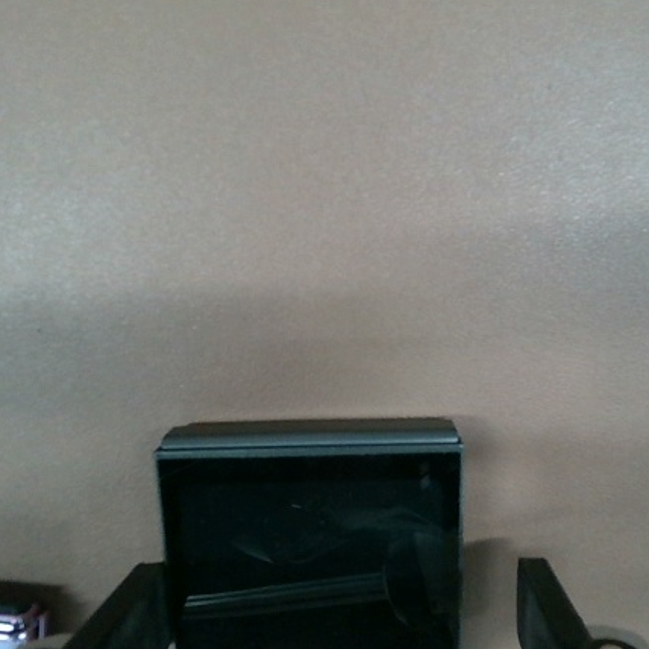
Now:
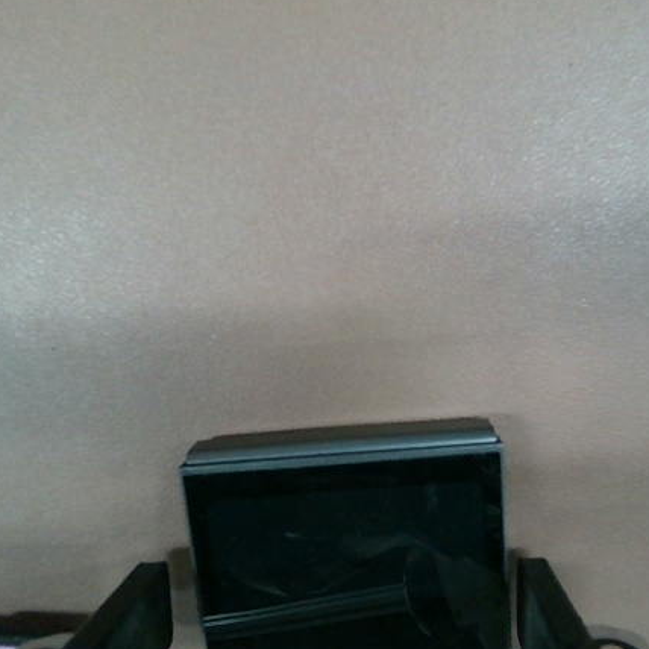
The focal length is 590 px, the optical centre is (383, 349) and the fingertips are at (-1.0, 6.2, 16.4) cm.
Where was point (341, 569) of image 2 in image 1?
[310, 556]
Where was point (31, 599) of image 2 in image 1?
[6, 569]
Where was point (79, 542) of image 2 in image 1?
[56, 516]
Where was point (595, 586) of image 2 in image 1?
[566, 569]
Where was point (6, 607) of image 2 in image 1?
out of view
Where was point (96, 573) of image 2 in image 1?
[70, 547]
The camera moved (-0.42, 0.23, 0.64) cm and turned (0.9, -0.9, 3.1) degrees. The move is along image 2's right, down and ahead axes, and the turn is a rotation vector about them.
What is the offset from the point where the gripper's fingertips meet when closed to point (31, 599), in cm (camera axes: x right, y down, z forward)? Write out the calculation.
Same point in image 1: (6, 569)
Lens distortion: small
Corrected for the turn = (6, 569) rotated by (-0.9, 0.9, -3.1) degrees = (29, 597)
Parallax in x = 29 - 31 = -2 px, too small to triangulate
Depth by eye ≈ 14.7 cm
Right of the camera = (x - centre x) * depth / focal length = (31 - 383) * 14.7 / 590 = -8.8 cm
Down from the camera = (y - centre y) * depth / focal length = (599 - 349) * 14.7 / 590 = 6.2 cm
From the fingertips = (right, down, depth) - fingertips = (-8.8, 6.2, 14.7) - (-1.0, 6.2, 16.4) = (-7.8, 0.0, -1.7) cm
If I closed now, would that point be between the fingertips? no
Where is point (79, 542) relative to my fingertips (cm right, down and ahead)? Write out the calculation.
Same point in image 1: (56, 516)
Lens distortion: small
Corrected for the turn = (56, 516) rotated by (-0.9, 0.9, -3.1) degrees = (76, 542)
Parallax in x = 76 - 79 = -3 px, too small to triangulate
Depth by eye ≈ 14.5 cm
Right of the camera = (x - centre x) * depth / focal length = (79 - 383) * 14.5 / 590 = -7.5 cm
Down from the camera = (y - centre y) * depth / focal length = (542 - 349) * 14.5 / 590 = 4.7 cm
From the fingertips = (right, down, depth) - fingertips = (-7.5, 4.7, 14.5) - (-1.0, 6.2, 16.4) = (-6.5, -1.5, -1.9) cm
If I closed now, would that point be between the fingertips? no
